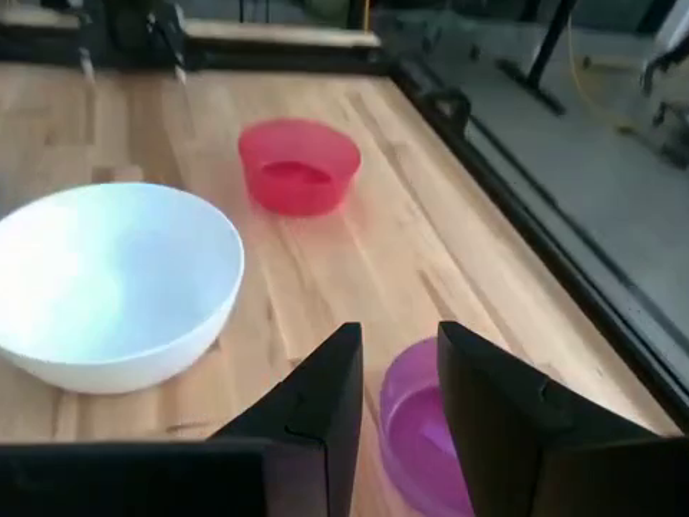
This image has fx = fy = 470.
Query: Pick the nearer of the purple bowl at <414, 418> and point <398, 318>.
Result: purple bowl at <414, 418>
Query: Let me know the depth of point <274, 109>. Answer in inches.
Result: 23.1
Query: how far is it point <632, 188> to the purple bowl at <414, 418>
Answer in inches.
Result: 108.3
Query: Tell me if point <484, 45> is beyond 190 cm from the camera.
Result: yes
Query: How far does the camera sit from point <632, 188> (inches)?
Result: 99.8
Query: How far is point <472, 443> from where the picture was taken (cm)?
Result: 8.1
